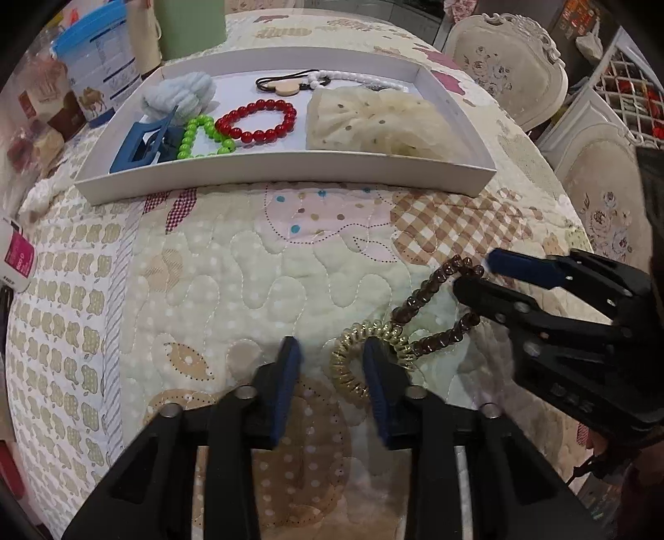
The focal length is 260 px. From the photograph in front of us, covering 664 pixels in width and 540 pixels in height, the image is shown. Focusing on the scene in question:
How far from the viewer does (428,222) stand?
0.17 meters

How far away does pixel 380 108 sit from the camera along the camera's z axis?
0.549 feet

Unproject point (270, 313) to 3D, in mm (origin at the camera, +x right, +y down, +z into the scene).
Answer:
(-33, 18, 132)

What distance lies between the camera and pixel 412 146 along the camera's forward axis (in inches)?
5.38

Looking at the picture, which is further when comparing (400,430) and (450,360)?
(450,360)

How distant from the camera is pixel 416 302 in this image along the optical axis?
0.453ft

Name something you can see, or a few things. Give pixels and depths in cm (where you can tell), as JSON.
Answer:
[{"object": "brown bead bracelet", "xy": [419, 301]}, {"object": "gold spiral hair tie", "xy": [353, 366]}, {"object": "white tray", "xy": [291, 166], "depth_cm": 14.5}, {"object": "pale blue scrunchie", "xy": [179, 96], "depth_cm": 14.9}, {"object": "cream scrunchie", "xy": [374, 121], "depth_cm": 14.0}, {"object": "white bead necklace", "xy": [361, 79]}]

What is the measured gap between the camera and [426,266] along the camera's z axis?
0.15 metres

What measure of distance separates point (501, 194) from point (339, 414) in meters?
0.23

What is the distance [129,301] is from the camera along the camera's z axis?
0.399ft

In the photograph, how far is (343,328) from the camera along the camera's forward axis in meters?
0.13

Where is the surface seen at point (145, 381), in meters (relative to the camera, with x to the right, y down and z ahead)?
(-0.106, 0.058, 0.108)

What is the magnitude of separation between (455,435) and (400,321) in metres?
0.08

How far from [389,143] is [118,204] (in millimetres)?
207

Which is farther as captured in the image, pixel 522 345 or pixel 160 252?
pixel 160 252

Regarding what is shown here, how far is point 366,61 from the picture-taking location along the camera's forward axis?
228 mm

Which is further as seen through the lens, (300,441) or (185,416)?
(300,441)

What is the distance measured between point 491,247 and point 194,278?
0.677 feet
